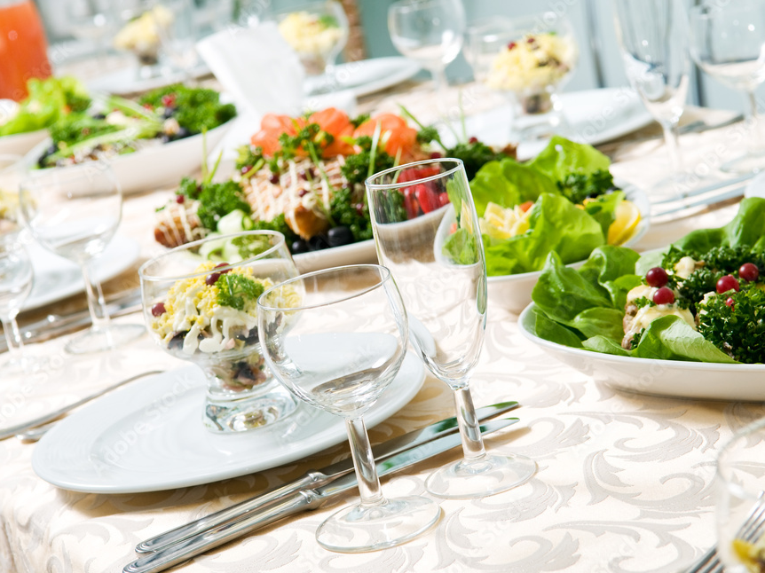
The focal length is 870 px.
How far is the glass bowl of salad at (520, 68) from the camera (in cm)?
152.9
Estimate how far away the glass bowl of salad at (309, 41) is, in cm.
218.8
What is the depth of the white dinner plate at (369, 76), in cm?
238.1
